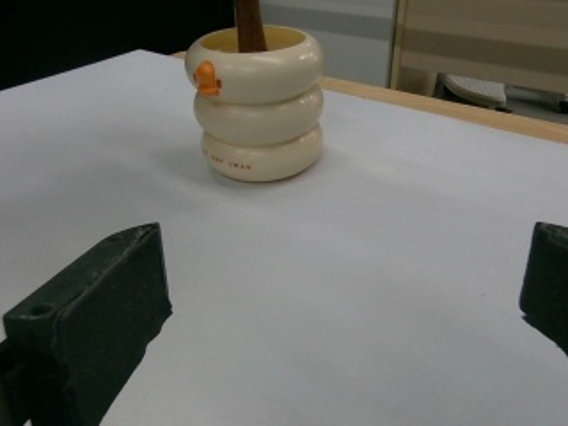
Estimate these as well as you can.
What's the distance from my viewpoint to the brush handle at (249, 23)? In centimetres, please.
27.7 centimetres
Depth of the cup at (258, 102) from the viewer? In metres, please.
0.267 metres
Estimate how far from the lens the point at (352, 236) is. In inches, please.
10.0 inches
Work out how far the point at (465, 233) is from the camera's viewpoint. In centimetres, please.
25.0 centimetres
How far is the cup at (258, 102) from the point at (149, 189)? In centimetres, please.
11.5 centimetres
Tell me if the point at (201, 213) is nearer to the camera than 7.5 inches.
no
